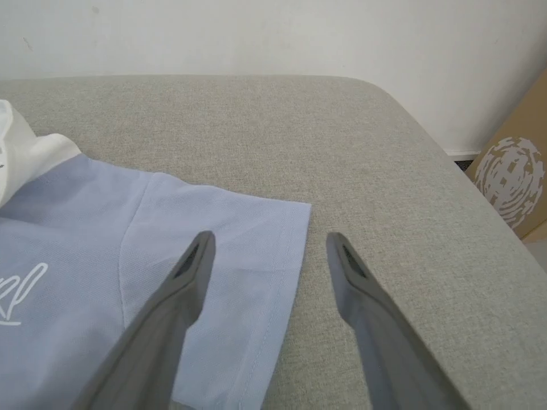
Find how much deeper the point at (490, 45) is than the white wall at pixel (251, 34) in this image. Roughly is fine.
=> 9cm
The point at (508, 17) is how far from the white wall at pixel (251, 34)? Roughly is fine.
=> 52cm
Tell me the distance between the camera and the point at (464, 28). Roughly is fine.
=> 54cm
